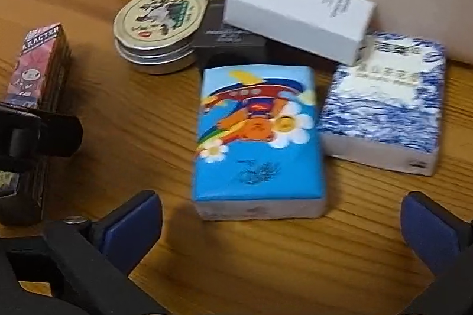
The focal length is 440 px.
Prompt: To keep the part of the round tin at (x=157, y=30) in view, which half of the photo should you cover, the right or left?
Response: right

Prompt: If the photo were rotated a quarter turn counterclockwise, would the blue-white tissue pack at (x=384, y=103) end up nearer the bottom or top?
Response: top

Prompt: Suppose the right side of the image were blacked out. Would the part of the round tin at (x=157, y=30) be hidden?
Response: no

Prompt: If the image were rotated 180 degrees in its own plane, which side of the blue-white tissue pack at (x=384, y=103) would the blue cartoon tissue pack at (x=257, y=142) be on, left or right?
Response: right

